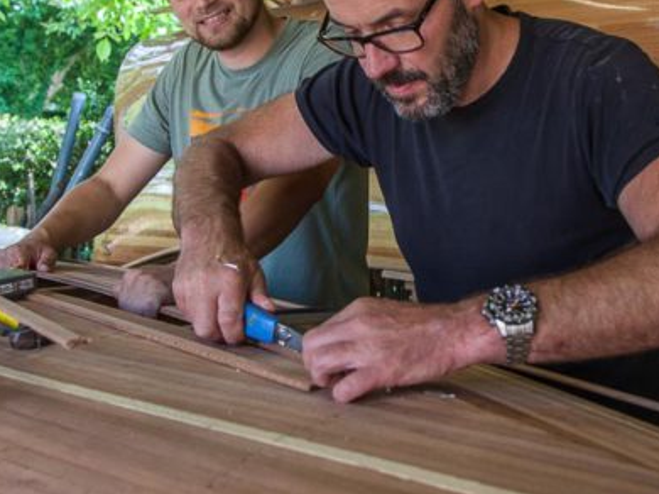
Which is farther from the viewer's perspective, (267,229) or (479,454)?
(267,229)

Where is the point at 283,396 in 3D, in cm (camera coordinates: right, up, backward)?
(-8, -25, -154)

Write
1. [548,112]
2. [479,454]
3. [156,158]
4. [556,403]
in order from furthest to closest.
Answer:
[156,158], [548,112], [556,403], [479,454]

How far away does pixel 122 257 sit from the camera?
5734mm

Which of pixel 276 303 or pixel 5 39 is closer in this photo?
pixel 276 303

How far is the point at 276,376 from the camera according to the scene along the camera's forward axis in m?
1.61

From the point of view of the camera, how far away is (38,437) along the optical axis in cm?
145

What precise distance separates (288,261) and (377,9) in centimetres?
127

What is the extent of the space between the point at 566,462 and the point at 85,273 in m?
1.92

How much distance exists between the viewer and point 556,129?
1802mm

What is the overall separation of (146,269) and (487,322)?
1278 millimetres

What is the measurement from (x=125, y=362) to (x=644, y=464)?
40.1 inches

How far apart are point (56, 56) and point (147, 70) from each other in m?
18.2

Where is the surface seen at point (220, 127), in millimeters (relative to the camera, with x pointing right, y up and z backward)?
(-306, 338, -2521)

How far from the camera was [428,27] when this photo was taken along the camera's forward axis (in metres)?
1.73

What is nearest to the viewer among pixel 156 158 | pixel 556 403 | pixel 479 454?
pixel 479 454

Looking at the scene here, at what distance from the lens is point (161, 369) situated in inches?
68.9

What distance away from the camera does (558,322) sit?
1393 mm

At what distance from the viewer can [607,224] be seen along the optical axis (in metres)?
1.86

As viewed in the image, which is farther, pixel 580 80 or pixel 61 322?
pixel 61 322

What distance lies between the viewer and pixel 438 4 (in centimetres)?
172

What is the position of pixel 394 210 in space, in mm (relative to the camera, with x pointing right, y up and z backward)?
(160, 91, -2183)

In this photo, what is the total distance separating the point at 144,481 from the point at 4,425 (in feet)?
1.21
